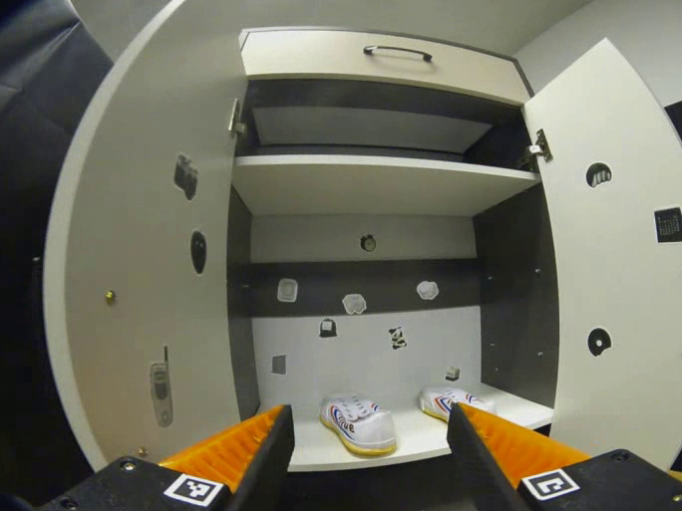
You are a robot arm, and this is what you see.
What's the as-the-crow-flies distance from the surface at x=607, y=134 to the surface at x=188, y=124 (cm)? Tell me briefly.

Just about 46.4 cm.

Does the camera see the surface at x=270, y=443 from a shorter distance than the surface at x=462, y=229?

yes

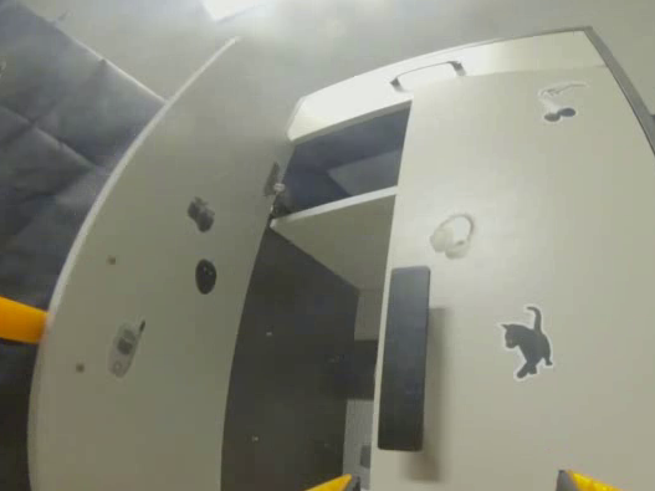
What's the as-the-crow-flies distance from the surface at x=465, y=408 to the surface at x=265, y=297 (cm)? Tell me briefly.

Just about 37.2 cm.

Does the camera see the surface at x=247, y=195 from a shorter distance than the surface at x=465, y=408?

no

